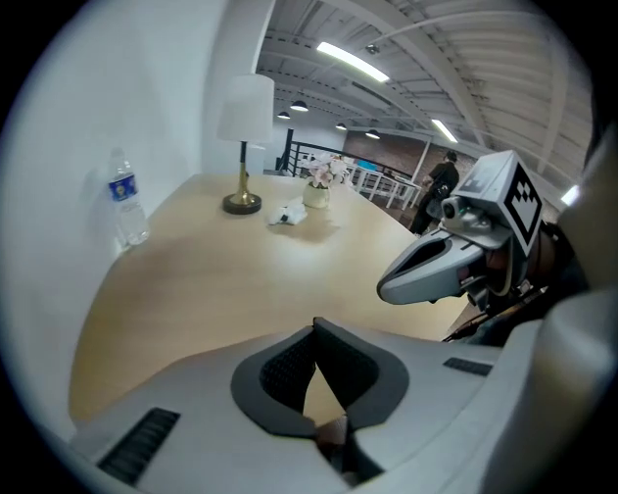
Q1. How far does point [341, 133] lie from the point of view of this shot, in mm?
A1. 5654

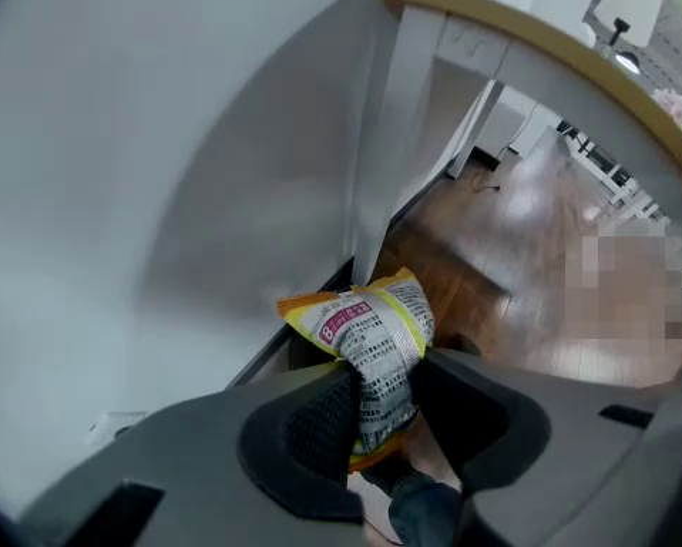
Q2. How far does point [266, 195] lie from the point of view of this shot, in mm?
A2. 252

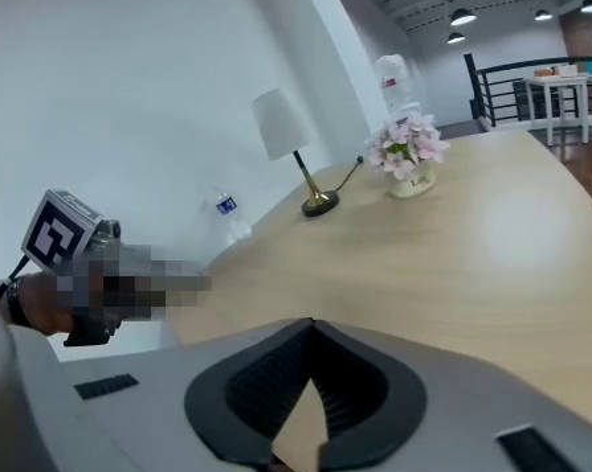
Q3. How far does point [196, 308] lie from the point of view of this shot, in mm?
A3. 495

